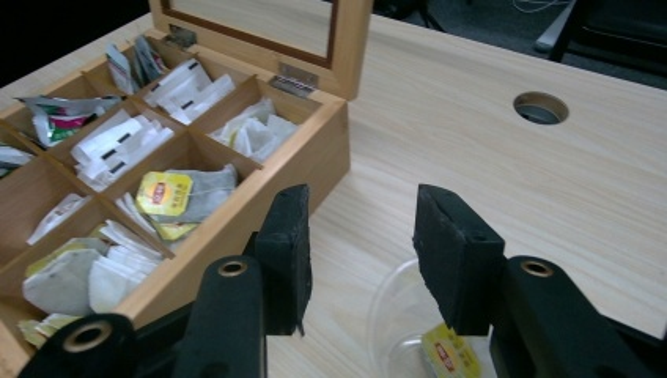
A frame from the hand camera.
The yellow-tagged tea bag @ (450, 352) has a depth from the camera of 0.174 m.
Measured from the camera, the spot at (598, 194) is 0.265 m away.
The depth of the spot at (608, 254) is 0.235 m.
